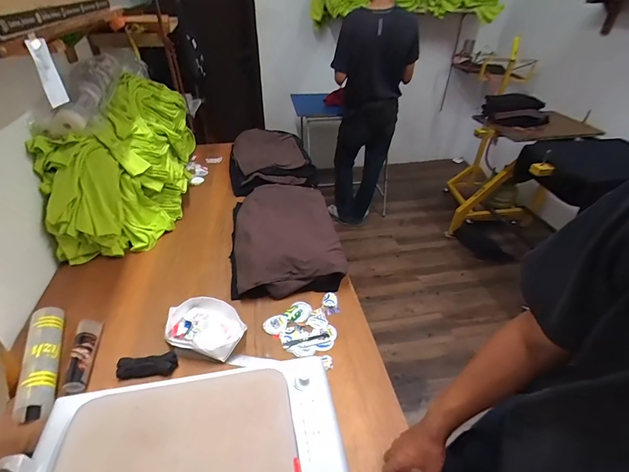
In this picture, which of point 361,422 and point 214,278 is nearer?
point 361,422

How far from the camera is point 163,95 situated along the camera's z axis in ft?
4.714

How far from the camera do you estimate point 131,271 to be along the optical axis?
1.028 m

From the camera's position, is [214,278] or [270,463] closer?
[270,463]

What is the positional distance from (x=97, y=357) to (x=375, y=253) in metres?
1.864

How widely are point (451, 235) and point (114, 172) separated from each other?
2.369 m

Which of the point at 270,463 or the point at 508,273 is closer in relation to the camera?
the point at 270,463

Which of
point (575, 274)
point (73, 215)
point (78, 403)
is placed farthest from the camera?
point (73, 215)

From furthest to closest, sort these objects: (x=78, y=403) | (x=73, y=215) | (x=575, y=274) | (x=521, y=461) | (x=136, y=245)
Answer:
(x=136, y=245) → (x=73, y=215) → (x=78, y=403) → (x=521, y=461) → (x=575, y=274)

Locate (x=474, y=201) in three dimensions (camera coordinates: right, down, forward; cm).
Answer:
(126.8, -27.2, 261.5)

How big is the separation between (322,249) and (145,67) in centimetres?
125.9

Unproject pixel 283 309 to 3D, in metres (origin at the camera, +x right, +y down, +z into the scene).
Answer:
(-0.090, 0.215, 0.968)

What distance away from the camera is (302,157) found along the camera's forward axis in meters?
1.546

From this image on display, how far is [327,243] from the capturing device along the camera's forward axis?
108.2 centimetres

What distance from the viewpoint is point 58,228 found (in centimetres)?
100.9

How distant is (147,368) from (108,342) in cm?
15.6

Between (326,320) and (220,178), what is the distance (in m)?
0.935

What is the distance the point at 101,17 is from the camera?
852mm

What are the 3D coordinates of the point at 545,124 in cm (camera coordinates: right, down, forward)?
(148.8, -71.6, 213.5)

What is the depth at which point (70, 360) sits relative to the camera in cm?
76.0

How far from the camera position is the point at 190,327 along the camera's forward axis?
34.26 inches

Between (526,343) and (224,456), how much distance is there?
0.507 m

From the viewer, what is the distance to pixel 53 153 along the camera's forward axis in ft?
3.316
